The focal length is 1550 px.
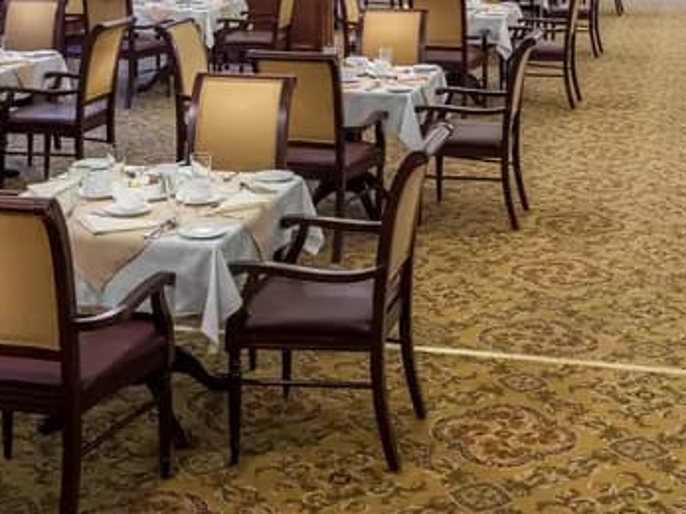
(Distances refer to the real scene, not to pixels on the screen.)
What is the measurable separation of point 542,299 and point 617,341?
0.67 metres

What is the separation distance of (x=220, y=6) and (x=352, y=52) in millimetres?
1270

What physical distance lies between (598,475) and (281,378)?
1117 millimetres

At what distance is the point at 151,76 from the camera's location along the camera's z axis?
13.8 meters

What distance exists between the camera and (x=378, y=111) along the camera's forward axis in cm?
801

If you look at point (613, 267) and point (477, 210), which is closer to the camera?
point (613, 267)

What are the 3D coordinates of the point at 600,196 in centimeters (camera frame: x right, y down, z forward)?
(144, -34, 864)

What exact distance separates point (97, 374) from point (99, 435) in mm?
389

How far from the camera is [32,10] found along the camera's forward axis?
32.8 feet

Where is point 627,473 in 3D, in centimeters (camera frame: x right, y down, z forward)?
(85, 64, 467)

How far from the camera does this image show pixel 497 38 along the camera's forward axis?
40.1 feet

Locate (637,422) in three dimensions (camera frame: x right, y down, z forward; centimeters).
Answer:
(96, 54, 510)

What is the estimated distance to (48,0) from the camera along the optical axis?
33.2 ft

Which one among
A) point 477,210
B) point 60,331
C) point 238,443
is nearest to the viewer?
point 60,331

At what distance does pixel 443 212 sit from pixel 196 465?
12.5ft

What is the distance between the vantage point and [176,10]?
1283cm

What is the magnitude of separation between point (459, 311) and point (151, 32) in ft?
21.2

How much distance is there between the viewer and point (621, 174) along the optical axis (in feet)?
30.4

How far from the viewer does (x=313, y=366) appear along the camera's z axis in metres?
5.70

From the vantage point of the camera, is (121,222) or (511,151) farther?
(511,151)

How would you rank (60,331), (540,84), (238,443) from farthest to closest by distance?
1. (540,84)
2. (238,443)
3. (60,331)

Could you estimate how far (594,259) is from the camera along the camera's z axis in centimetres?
723

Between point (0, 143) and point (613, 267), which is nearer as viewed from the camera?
point (613, 267)
